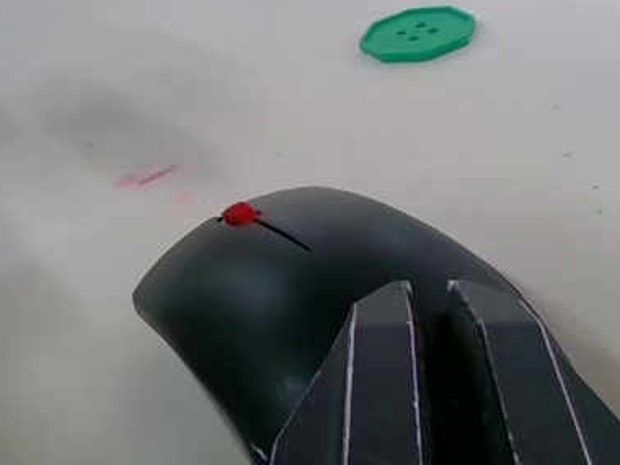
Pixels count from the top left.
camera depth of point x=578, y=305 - 5 in
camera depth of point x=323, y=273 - 5 in
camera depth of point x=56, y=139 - 9 in
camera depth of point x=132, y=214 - 7 in
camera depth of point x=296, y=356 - 4 in
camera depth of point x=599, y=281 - 5 in
